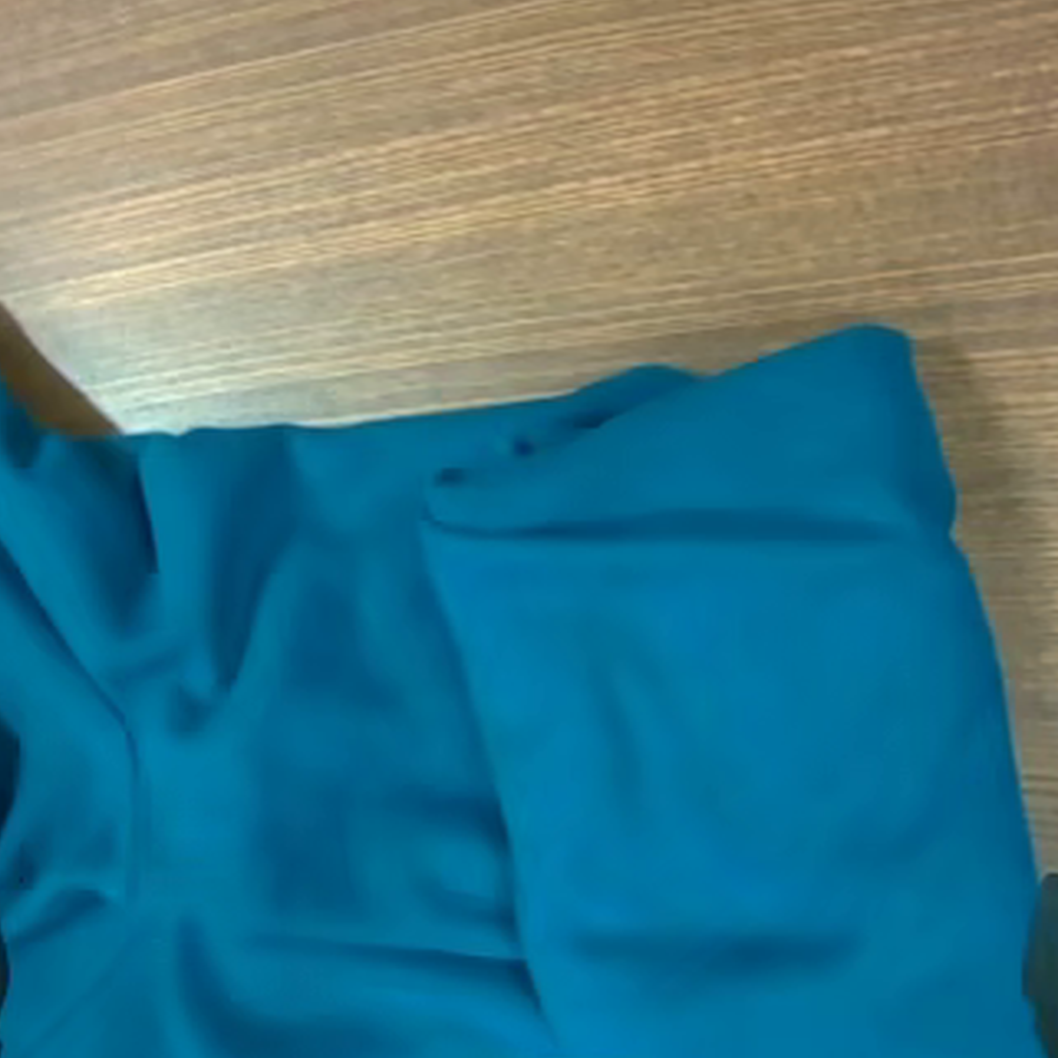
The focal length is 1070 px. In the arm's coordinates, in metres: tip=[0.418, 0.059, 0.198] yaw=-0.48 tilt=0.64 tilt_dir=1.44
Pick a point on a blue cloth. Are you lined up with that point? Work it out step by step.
Blue cloth: at (440, 733)
Where the gripper would land, going straight down: (716, 794)
Offset right in the picture ≈ -0.081 m
Offset up in the picture ≈ 0.013 m
Picture right, in the arm's axes = (cos(yaw), sin(yaw)) = (cos(-0.48), sin(-0.48)) = (0.887, -0.462)
Picture up, in the arm's axes = (-sin(yaw), cos(yaw)) = (0.462, 0.887)
Move = offset right * picture right + offset up * picture up = -0.081 * (0.887, -0.462) + 0.013 * (0.462, 0.887) = (-0.066, 0.049) m
New position = tip + move = (0.418, 0.059) + (-0.066, 0.049) = (0.352, 0.108) m
Distance to move = sqrt((-0.066)^2 + 0.049^2) = 0.082 m
Lined up (within 0.02 m)? 0.082 >= 0.02, so no
